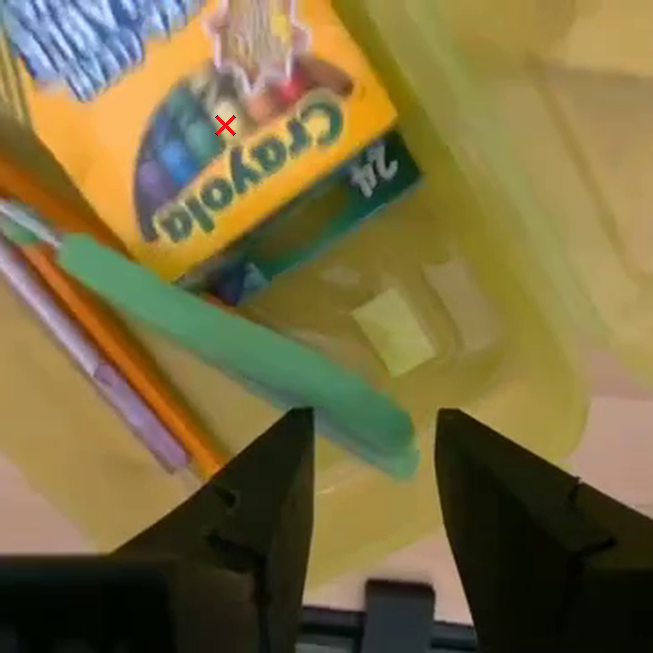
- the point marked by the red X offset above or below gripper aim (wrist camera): 5 cm up
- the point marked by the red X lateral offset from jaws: 3 cm to the left
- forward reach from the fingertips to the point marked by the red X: 4 cm
